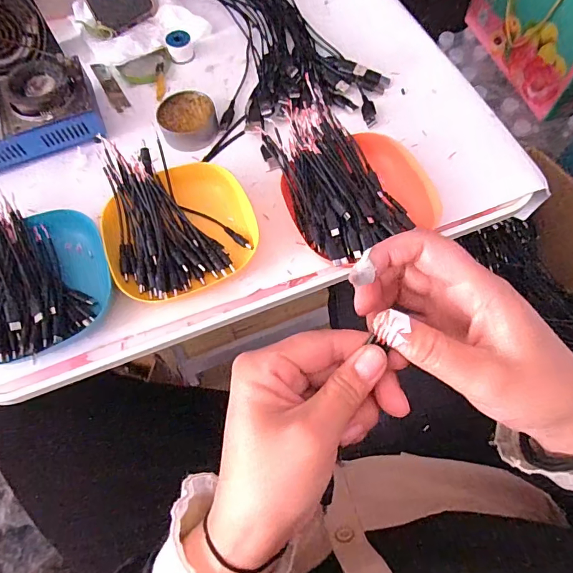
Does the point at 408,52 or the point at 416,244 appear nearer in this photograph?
the point at 416,244

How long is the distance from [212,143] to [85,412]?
0.35m

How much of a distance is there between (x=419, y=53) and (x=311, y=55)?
13.4 centimetres

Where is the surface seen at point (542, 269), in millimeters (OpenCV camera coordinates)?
(377, -24, 618)

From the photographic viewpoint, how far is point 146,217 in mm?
398

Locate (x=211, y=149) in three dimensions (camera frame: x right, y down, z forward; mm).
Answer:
(-84, -153, 467)

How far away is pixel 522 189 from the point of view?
425 millimetres

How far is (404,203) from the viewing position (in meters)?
0.41

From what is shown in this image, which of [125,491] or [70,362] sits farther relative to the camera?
[125,491]

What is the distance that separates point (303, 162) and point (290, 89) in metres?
0.12

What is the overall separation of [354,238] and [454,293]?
0.16 meters

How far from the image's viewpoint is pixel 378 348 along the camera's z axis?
0.22m

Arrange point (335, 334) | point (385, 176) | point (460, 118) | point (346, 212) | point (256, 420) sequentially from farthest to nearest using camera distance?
point (460, 118)
point (385, 176)
point (346, 212)
point (335, 334)
point (256, 420)

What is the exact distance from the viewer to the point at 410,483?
1.085ft

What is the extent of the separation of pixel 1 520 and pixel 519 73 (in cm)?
121.2

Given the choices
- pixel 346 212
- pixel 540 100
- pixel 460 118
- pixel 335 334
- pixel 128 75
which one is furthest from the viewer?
pixel 540 100

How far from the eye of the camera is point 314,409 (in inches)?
7.89

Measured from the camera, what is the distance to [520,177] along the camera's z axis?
43.2cm

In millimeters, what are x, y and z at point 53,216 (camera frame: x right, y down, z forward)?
(-231, -69, 416)

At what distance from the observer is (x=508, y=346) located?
0.21m

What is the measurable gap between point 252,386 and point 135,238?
9.57 inches

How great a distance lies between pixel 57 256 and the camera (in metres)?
0.40

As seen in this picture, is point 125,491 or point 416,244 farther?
point 125,491
